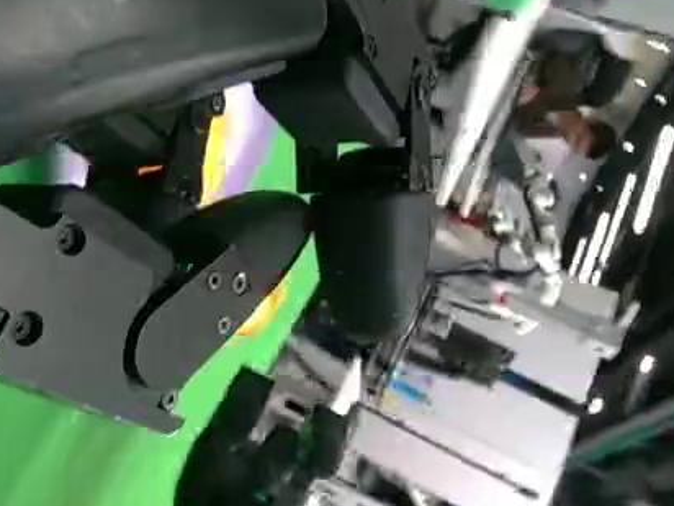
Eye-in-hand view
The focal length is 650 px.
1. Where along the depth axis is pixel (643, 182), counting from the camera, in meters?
5.51
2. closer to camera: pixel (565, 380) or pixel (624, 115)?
pixel (565, 380)
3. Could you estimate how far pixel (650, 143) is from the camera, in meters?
5.55
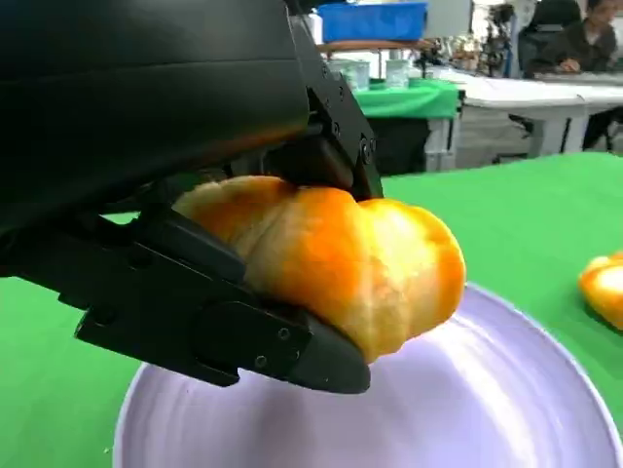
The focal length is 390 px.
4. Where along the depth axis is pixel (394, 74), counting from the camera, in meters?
0.81
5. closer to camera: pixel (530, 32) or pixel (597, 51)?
pixel (597, 51)
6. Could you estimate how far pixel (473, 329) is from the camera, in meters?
0.21
